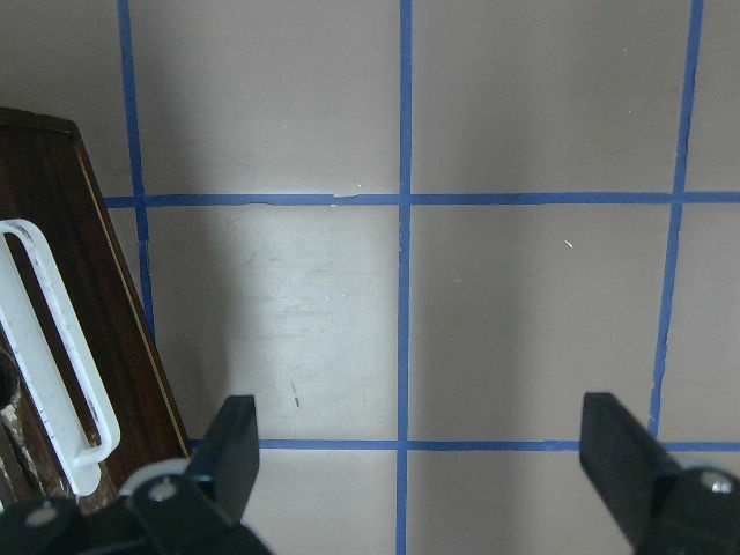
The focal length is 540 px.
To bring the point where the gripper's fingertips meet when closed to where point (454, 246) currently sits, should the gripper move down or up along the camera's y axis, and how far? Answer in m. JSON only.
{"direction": "up", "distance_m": 0.064}

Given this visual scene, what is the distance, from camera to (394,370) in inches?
19.98

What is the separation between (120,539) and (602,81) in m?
0.478

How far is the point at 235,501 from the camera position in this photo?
122 millimetres

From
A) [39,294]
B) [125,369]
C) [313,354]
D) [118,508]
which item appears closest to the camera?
[118,508]

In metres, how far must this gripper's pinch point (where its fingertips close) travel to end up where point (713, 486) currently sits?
0.078

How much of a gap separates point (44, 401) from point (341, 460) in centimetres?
27.5

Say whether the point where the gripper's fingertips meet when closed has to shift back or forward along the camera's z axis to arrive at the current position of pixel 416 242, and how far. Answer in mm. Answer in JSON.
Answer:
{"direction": "forward", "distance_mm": 325}

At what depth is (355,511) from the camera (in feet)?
1.762

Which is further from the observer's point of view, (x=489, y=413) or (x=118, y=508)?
(x=489, y=413)

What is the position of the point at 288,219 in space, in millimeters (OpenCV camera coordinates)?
(-81, -50, 482)

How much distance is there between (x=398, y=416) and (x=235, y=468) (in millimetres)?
407

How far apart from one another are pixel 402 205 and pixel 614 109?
19.6 cm

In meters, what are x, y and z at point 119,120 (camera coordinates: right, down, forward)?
(-0.225, -0.134, 0.468)

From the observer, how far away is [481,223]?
1.573 ft

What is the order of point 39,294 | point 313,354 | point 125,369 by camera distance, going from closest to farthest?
point 39,294, point 125,369, point 313,354

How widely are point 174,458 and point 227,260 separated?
0.184m

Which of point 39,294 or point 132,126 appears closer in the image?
point 39,294

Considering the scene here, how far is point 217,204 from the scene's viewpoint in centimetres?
48.1

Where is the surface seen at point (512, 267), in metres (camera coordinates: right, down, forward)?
(0.120, -0.007, 0.487)

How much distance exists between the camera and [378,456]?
1.722ft

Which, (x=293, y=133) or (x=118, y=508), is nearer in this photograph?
(x=118, y=508)

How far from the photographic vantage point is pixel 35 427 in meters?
0.336

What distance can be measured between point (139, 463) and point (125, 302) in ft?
0.449

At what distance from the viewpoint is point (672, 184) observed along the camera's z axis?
18.50 inches

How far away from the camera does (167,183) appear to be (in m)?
0.478

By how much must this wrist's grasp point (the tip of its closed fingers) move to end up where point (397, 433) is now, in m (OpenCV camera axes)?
(0.006, 0.113, 0.361)
